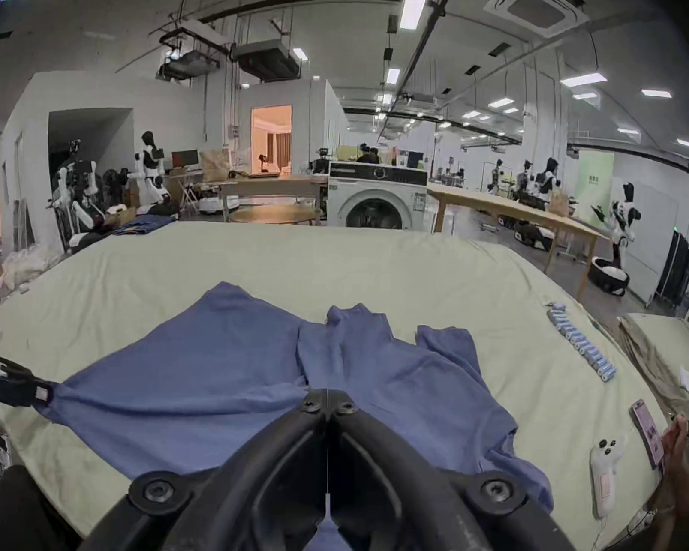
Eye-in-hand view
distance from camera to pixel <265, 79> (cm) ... 455
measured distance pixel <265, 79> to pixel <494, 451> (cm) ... 700
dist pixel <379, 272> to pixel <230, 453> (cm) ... 52
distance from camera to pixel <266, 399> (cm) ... 25
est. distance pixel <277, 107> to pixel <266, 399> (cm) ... 688
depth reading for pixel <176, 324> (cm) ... 36
